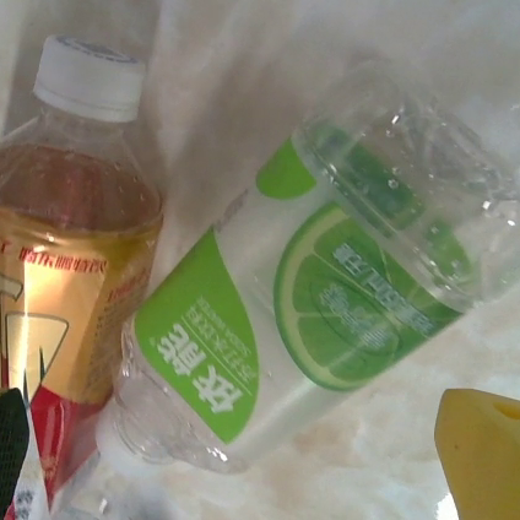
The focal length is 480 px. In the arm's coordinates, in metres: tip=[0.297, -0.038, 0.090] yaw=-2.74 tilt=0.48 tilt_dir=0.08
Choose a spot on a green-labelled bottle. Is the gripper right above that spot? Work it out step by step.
Green-labelled bottle: pixel (326, 312)
Spot straight below the gripper: (277, 351)
Error right in the image ≈ 0.012 m
Error up in the image ≈ 0.012 m
Image right, in the arm's axes = (cos(yaw), sin(yaw)) = (cos(-2.74), sin(-2.74)) = (-0.920, -0.391)
Image up, in the arm's axes = (-sin(yaw), cos(yaw)) = (0.391, -0.920)
Move = error right × image right + error up × image up = 0.012 × (-0.920, -0.391) + 0.012 × (0.391, -0.920) = (-0.006, -0.016) m
Target = tip + move = (0.297, -0.038) + (-0.006, -0.016) = (0.291, -0.054) m
Distance to move = √((-0.006)² + (-0.016)²) = 0.017 m
Lined up (within 0.02 m)? 0.017 < 0.02, so yes
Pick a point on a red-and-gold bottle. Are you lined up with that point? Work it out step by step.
Red-and-gold bottle: pixel (44, 263)
Spot straight below the gripper: (277, 351)
Error right in the image ≈ -0.068 m
Error up in the image ≈ 0.012 m
Image right, in the arm's axes = (cos(yaw), sin(yaw)) = (cos(-2.74), sin(-2.74)) = (-0.920, -0.391)
Image up, in the arm's axes = (-sin(yaw), cos(yaw)) = (0.391, -0.920)
Move = error right × image right + error up × image up = -0.068 × (-0.920, -0.391) + 0.012 × (0.391, -0.920) = (0.067, 0.016) m
Target = tip + move = (0.297, -0.038) + (0.067, 0.016) = (0.364, -0.022) m
Distance to move = √(0.067² + 0.016²) = 0.069 m
Lined up (within 0.02 m)? 0.069 ≥ 0.02, so no
